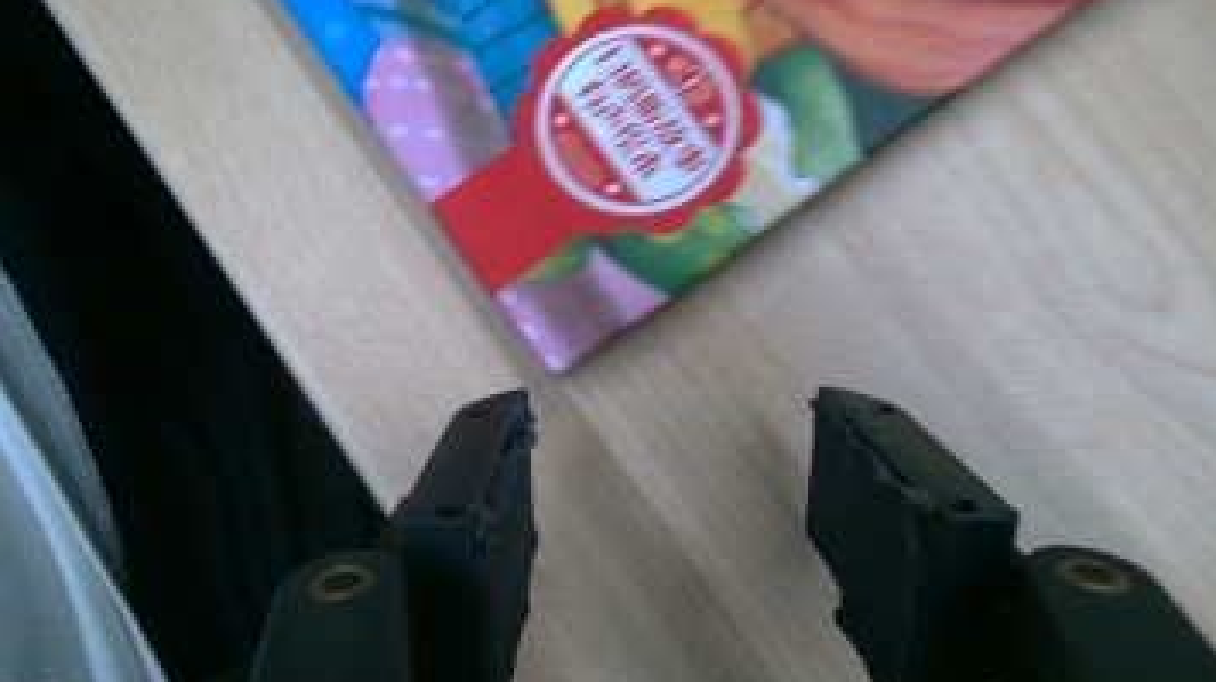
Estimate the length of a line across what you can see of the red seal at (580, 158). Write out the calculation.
True size: about 4.8 cm
Edge pixels: (461, 242), (734, 53)
Size in the image = sqrt((734 - 461)^2 + (242 - 53)^2) = 332 px
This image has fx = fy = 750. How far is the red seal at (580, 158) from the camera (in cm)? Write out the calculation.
Depth = focal length * true size / size in the image = 750 * 4.8 / 332 = 10.8 cm
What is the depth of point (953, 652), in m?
0.069
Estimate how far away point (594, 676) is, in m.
0.113
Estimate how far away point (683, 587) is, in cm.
11.4
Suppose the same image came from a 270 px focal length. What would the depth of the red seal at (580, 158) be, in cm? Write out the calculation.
Depth = focal length * true size / size in the image = 270 * 4.8 / 332 = 3.9 cm
